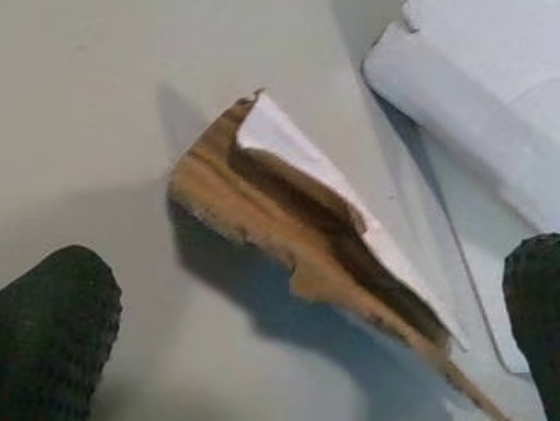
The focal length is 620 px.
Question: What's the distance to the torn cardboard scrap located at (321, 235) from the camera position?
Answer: 5.2 inches

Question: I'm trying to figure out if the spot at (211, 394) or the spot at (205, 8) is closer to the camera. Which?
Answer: The spot at (211, 394)

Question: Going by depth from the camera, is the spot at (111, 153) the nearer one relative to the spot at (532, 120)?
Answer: Yes

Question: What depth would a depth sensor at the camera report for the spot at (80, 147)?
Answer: 4.5 inches

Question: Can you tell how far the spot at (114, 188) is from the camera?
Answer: 4.6 inches

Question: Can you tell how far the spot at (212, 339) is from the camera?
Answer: 4.8 inches

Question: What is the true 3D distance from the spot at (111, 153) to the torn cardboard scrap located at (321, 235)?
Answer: 1.8 inches

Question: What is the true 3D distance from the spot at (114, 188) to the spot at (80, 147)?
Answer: 0.4 inches

